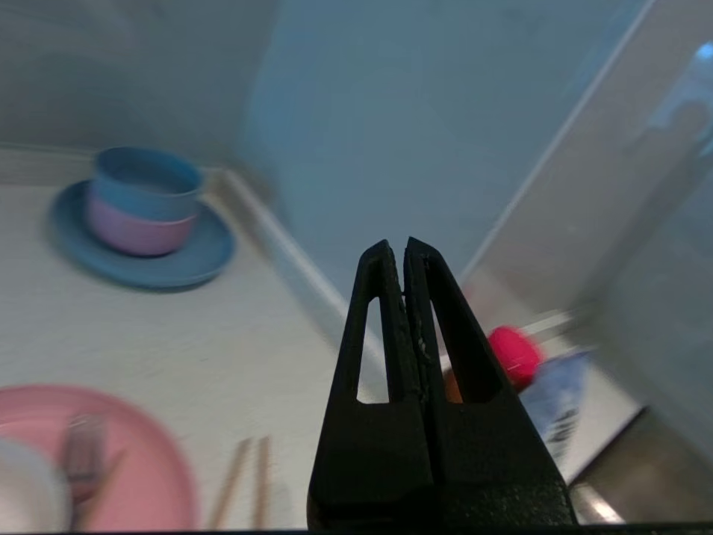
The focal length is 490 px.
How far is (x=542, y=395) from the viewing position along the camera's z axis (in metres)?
0.469

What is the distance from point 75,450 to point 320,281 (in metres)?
0.304

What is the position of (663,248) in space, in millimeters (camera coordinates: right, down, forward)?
(568, -36, 883)

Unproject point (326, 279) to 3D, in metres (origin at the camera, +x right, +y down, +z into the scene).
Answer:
(-0.036, 0.014, 0.575)

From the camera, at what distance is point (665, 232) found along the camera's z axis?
87.6 cm

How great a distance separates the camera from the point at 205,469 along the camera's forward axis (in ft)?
1.235

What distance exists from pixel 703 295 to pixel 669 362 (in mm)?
141

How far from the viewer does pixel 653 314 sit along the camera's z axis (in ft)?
2.963

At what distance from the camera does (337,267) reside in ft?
1.846

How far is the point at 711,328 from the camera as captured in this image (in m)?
0.840

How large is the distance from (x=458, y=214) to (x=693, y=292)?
66.6 centimetres

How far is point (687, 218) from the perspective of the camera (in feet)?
2.790

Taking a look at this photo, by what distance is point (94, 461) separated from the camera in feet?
1.107

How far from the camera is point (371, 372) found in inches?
20.43

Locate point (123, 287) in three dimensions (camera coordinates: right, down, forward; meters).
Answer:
(-0.234, 0.020, 0.487)
